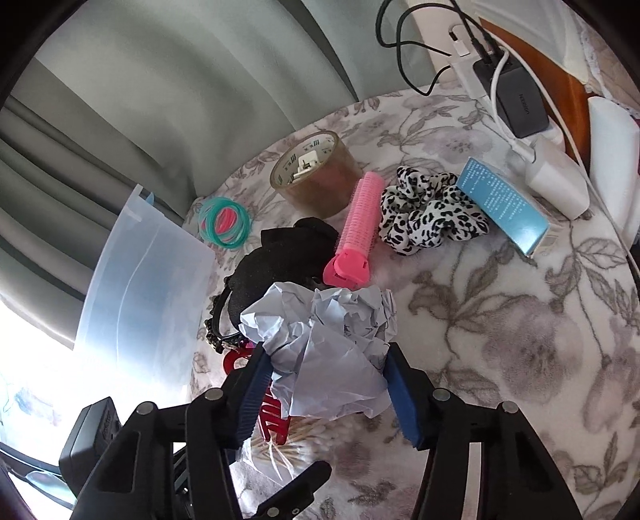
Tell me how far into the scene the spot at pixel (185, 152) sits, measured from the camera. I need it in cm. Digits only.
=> 36.4
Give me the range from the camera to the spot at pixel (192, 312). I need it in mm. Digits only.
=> 302
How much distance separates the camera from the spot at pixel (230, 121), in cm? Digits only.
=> 32.1
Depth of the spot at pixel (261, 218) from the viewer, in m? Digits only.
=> 0.316
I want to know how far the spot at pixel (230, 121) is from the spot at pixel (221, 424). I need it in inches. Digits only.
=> 16.6
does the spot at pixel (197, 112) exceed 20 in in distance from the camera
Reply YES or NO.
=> NO.
